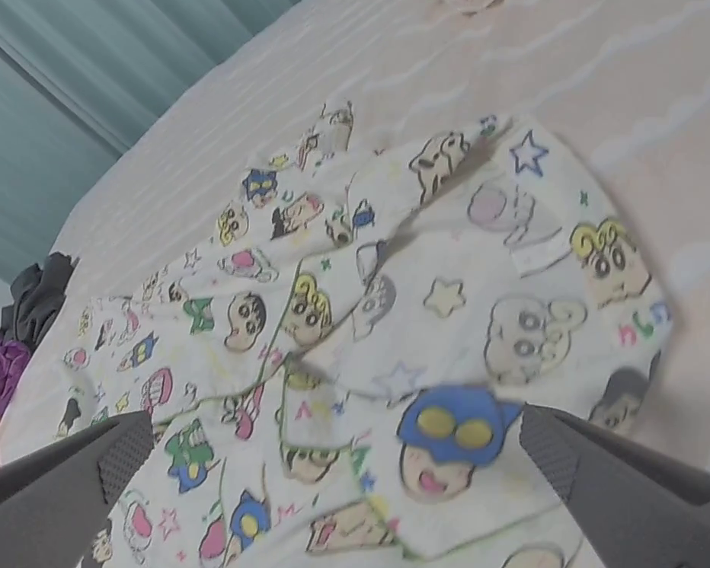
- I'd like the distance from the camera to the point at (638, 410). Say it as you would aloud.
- Thirteen centimetres.
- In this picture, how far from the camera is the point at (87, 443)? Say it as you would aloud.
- Seven centimetres.
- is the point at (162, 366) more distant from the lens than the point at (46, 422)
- Nope.
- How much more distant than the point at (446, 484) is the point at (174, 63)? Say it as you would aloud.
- One hundred twenty centimetres.
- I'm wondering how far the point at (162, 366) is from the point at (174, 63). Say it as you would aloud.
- One hundred fifty centimetres.
